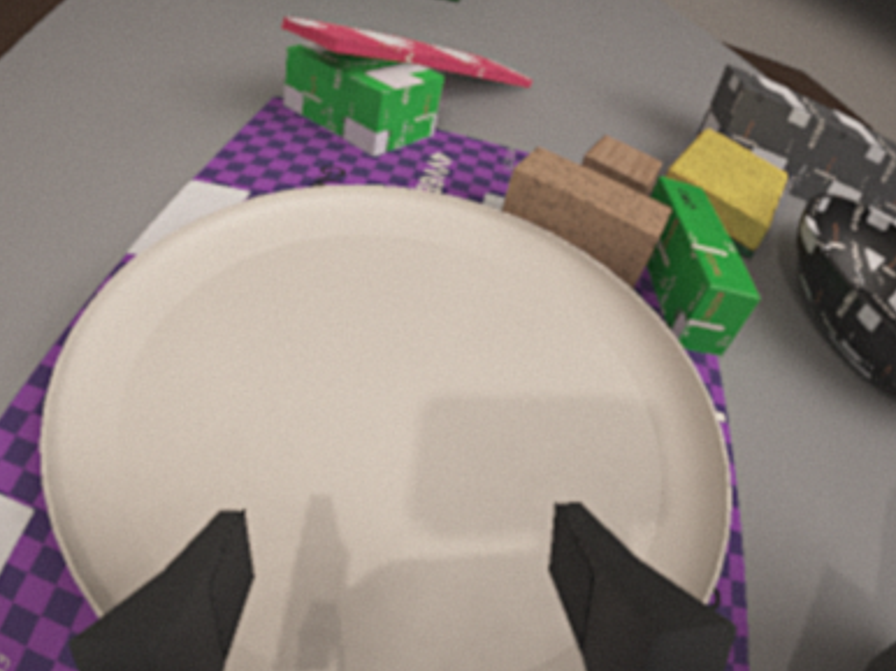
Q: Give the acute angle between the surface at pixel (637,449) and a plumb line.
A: 90°
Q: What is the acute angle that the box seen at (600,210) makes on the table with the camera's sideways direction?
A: 28°
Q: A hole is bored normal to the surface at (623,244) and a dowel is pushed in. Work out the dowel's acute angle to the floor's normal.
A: 90°
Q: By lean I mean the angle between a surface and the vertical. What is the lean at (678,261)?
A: 0°
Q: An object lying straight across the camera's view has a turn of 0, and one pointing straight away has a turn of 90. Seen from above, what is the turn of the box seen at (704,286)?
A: 89°
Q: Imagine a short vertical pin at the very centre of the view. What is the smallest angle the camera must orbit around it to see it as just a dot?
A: 46°
